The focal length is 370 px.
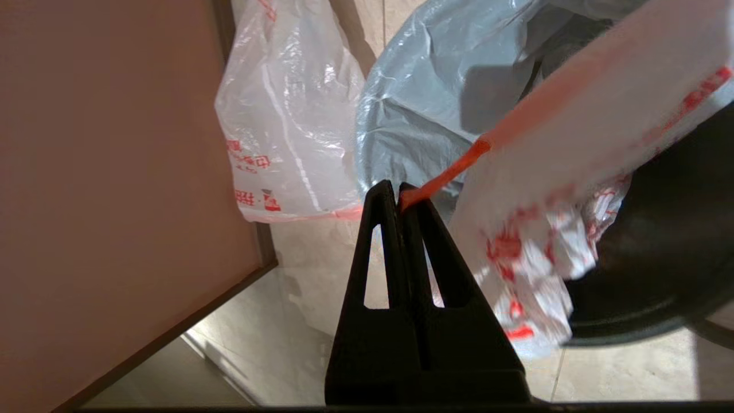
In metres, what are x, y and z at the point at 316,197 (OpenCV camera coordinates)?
(-0.082, -0.013, 0.597)

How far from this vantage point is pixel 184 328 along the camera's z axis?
68.9 cm

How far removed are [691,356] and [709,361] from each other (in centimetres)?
1.8

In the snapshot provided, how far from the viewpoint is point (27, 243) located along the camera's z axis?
1.556 ft

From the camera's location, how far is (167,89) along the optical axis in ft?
1.909

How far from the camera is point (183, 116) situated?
615 mm

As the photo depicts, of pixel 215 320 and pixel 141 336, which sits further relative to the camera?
pixel 215 320

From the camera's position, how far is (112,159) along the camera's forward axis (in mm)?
537

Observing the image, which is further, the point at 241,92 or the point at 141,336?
the point at 141,336

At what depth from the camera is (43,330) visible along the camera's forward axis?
1.665ft

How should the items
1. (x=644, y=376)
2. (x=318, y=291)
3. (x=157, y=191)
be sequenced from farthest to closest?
1. (x=318, y=291)
2. (x=157, y=191)
3. (x=644, y=376)

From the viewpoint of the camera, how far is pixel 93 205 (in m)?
0.529

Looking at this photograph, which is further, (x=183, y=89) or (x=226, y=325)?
(x=226, y=325)

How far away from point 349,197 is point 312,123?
5.24 inches

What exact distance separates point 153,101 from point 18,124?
16.7 cm

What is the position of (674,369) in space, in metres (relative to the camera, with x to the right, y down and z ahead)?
(0.414, 0.221, 0.489)

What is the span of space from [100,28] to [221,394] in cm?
116.5

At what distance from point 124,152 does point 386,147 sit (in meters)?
0.443

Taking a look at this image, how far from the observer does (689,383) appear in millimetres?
486

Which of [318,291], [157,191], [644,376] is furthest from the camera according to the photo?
[318,291]

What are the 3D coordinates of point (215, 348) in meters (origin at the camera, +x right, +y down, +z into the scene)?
(-0.513, 0.486, 1.250)

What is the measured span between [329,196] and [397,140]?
0.901 ft

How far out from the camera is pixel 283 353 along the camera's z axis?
101.8 centimetres
